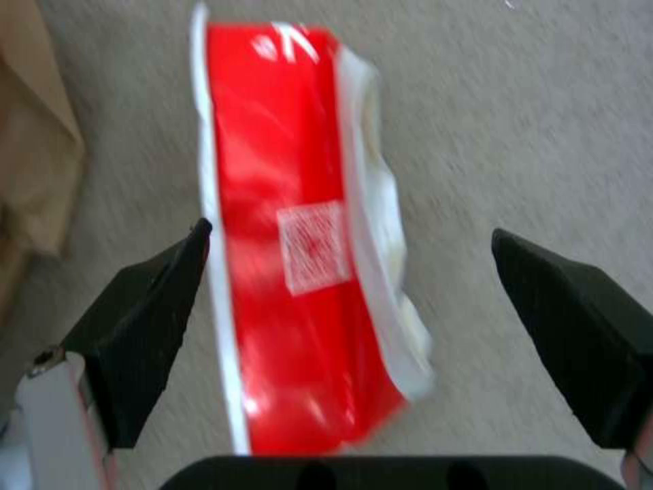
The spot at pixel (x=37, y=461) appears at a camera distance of 6 centimeters.
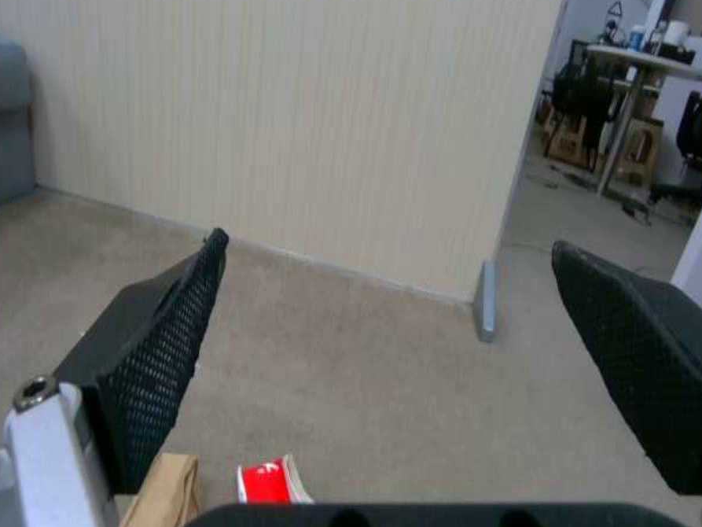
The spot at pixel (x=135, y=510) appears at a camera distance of 46 centimeters.
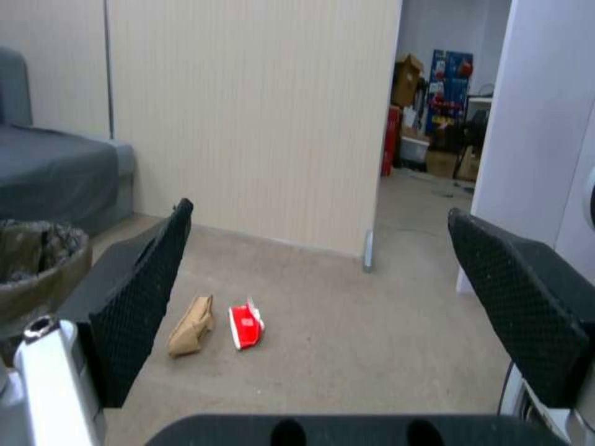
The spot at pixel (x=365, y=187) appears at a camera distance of 143 centimeters.
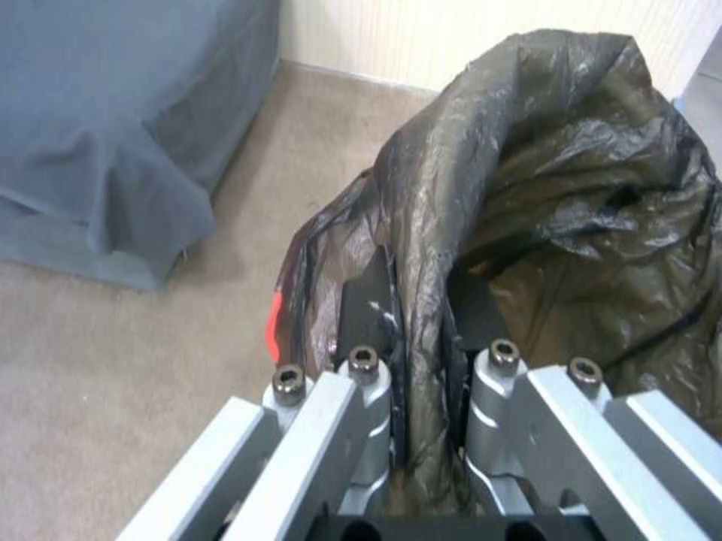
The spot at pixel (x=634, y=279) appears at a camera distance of 20 centimeters.
